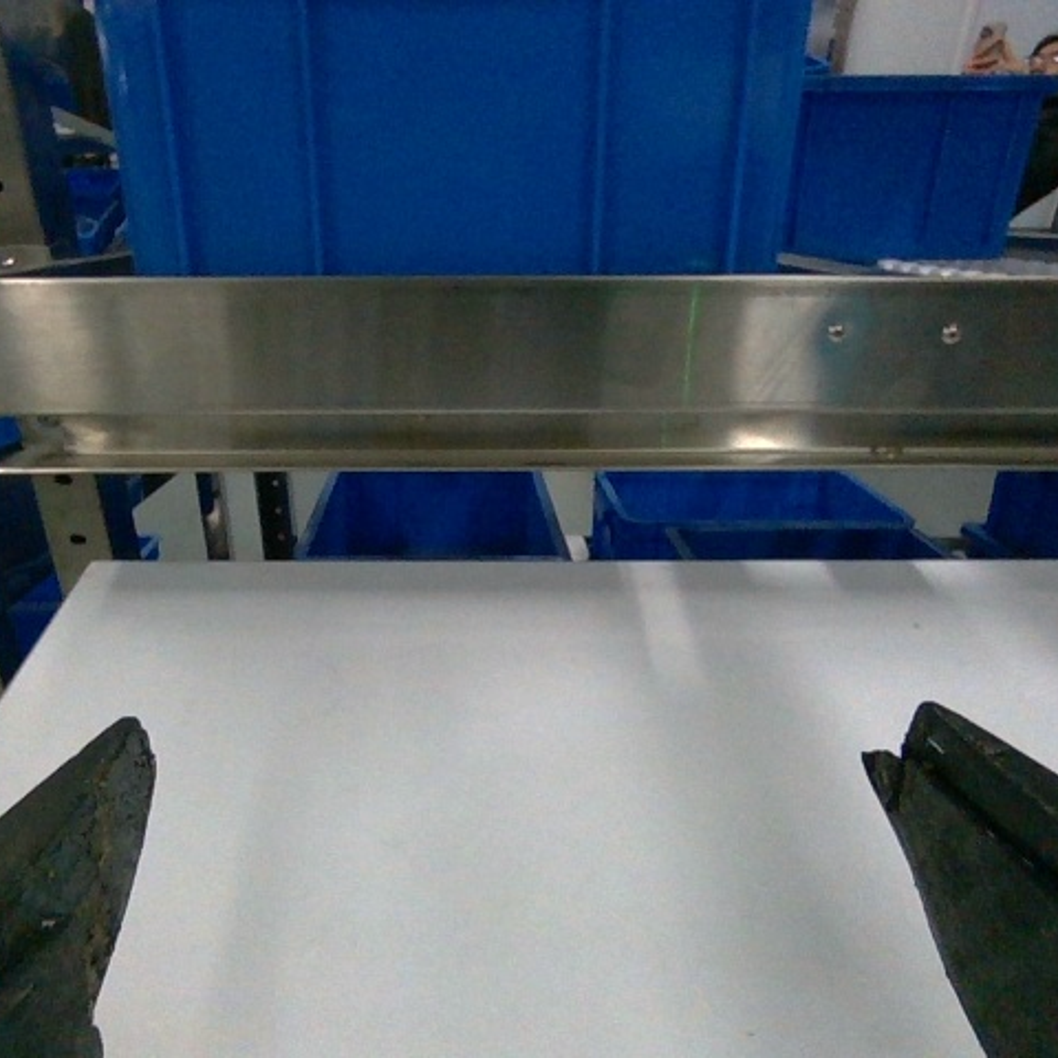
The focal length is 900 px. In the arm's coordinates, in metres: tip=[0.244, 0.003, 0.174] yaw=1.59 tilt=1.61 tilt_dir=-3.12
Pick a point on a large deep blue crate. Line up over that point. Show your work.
Large deep blue crate: pixel (452, 133)
Going straight down, the gripper lands: below the image
Offset right in the image ≈ -0.006 m
Offset up in the image ≈ 0.384 m
Image right, in the arm's axes = (cos(yaw), sin(yaw)) = (cos(1.59), sin(1.59)) = (-0.019, 1.000)
Image up, in the arm's axes = (-sin(yaw), cos(yaw)) = (-1.000, -0.019)
Move = offset right × image right + offset up × image up = -0.006 × (-0.019, 1.000) + 0.384 × (-1.000, -0.019) = (-0.384, -0.013) m
Goal = tip + move = (0.244, 0.003) + (-0.384, -0.013) = (-0.140, -0.010) m
Length of the move = √((-0.384)² + (-0.013)²) = 0.384 m
Already lined up (within 0.02 m)? 0.384 ≥ 0.02, so no
